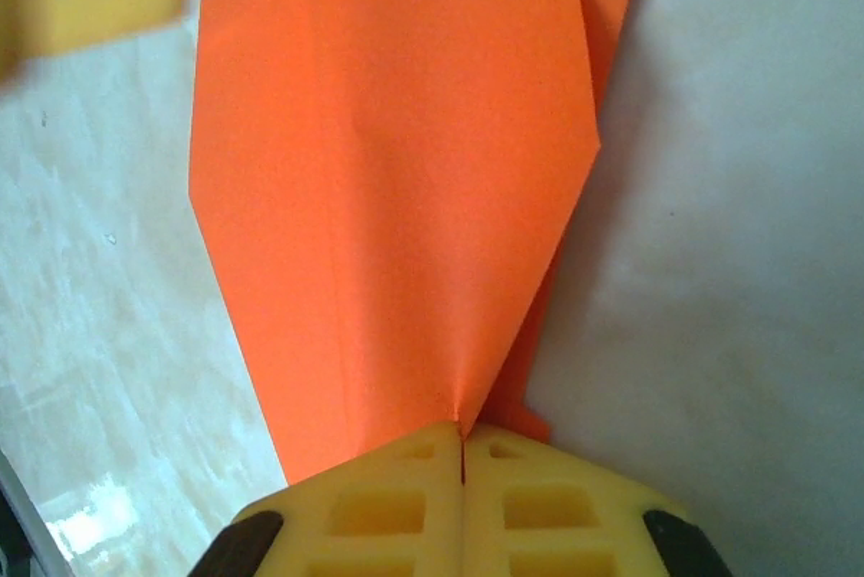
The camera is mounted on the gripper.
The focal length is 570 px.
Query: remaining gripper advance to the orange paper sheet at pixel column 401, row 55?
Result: 1.5 cm
